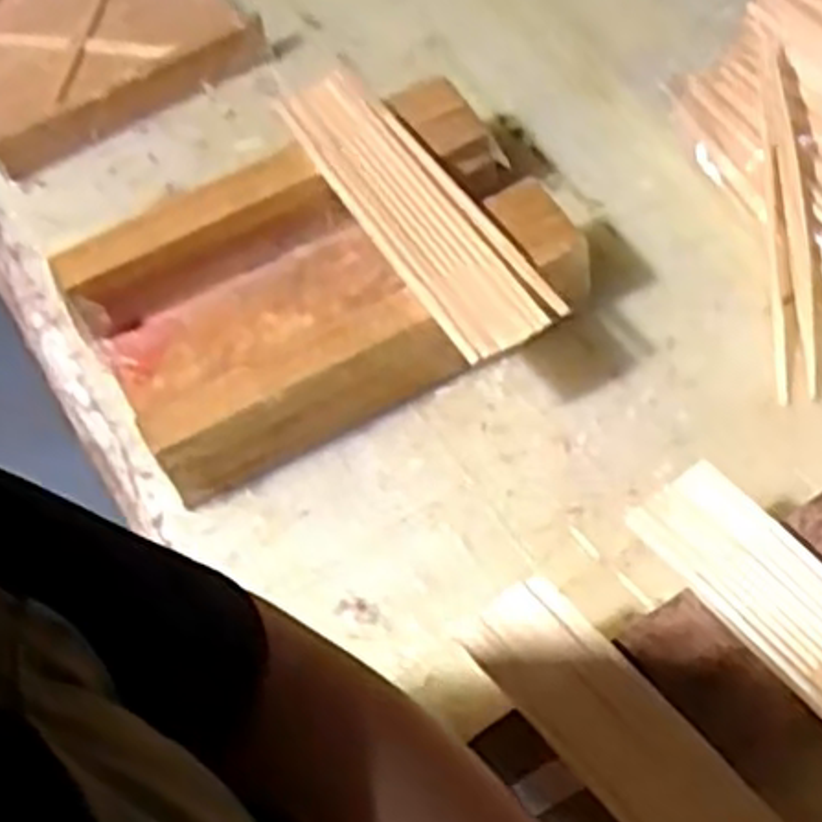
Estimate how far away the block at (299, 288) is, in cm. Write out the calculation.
Edge pixels: (121, 390), (538, 182)
Physical size: about 27.8 cm
Size in the image = sqrt((538 - 121)^2 + (390 - 182)^2) = 466 px
Focal length: about 1210 px
Distance = focal length * physical size / size in the image = 1210 * 27.8 / 466 = 72.2 cm
